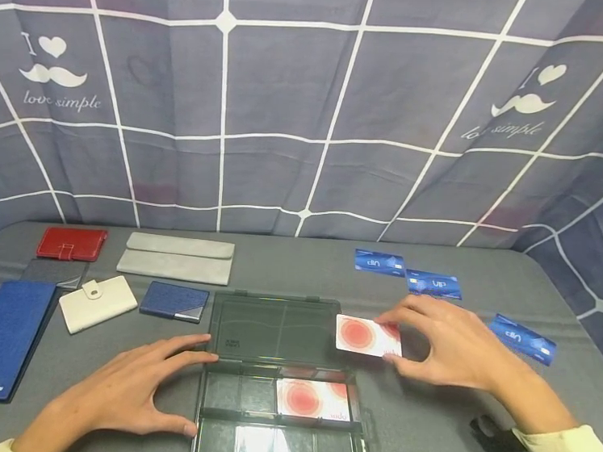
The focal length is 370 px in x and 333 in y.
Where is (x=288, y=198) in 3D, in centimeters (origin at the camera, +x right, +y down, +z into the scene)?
(-2.6, -5.3, 66.3)

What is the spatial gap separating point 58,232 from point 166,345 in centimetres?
33.3

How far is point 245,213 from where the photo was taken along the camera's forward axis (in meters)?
0.696

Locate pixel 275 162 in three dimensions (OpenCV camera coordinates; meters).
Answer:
(-0.043, -0.112, 0.595)

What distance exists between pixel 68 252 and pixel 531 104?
2.370ft

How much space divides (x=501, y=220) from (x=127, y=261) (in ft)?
2.150

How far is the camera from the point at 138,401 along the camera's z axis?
39.2 centimetres

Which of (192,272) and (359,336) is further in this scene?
(192,272)

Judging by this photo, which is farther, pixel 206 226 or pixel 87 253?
pixel 206 226

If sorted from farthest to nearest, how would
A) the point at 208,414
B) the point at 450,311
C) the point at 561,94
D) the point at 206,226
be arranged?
1. the point at 206,226
2. the point at 561,94
3. the point at 450,311
4. the point at 208,414

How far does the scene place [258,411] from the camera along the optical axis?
0.471 metres

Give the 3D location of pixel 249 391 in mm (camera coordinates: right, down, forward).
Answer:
(-70, 245, 489)

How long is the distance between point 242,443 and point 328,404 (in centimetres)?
12.4

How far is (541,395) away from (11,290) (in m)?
0.688

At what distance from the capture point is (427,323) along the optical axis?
0.482 metres

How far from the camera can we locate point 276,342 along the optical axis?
0.540 metres

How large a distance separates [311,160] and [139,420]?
1.478 feet

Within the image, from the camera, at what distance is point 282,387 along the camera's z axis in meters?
0.500

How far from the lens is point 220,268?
0.623 meters

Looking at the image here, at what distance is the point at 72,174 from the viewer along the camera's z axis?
0.578 meters

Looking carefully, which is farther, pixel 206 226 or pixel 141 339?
pixel 206 226

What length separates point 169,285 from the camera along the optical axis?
575 millimetres

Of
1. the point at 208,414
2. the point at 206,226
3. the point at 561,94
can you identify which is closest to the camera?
the point at 208,414
